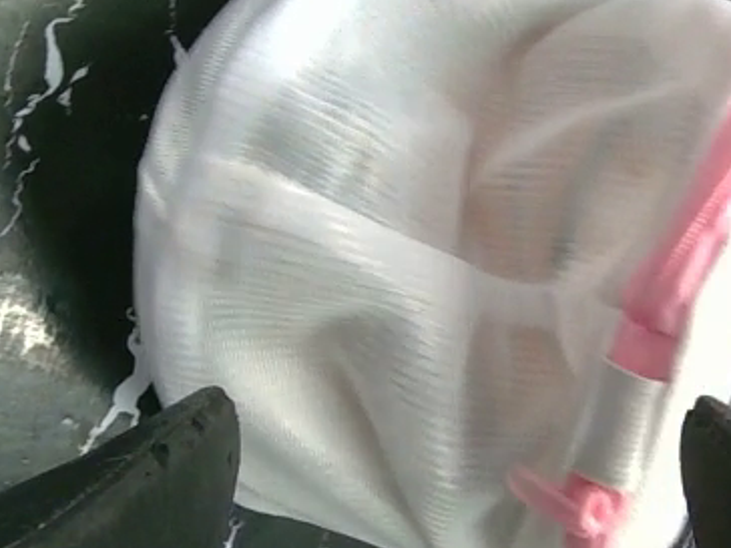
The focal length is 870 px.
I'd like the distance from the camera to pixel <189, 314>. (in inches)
~7.1 inches
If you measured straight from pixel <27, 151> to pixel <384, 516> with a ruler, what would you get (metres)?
~0.114 metres
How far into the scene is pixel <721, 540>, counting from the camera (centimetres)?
~11.4 centimetres
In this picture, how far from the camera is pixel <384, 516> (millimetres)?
~192 millimetres
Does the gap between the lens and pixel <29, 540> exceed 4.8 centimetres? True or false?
True
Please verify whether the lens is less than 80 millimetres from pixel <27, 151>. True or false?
False
